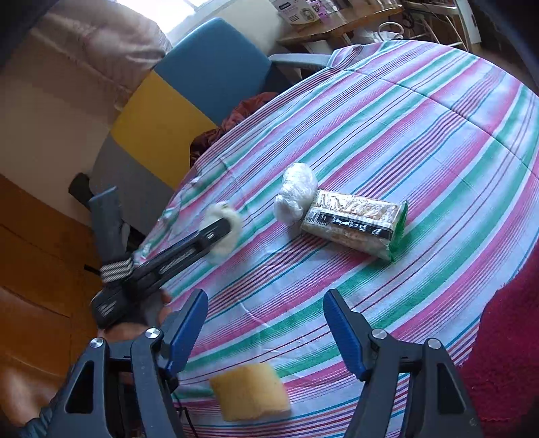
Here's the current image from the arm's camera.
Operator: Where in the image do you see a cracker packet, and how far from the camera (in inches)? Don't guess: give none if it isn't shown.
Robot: [354, 223], 7 in
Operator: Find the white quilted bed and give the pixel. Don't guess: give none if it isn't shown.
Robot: none
